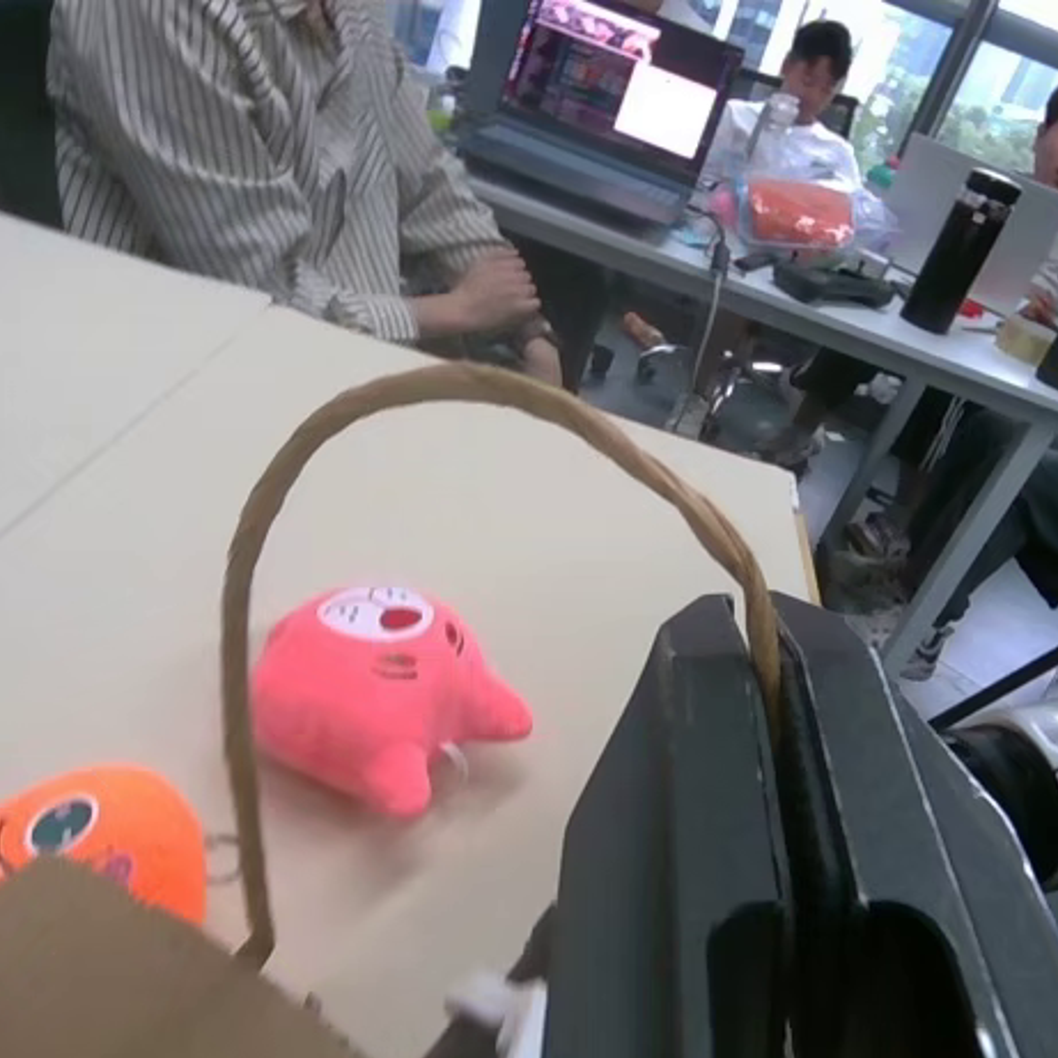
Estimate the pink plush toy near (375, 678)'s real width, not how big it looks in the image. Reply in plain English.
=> Around 8.7cm across.
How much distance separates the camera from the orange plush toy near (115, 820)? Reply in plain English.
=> Its depth is about 27.6cm.
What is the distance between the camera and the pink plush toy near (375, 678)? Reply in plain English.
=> Approximately 34.2cm.
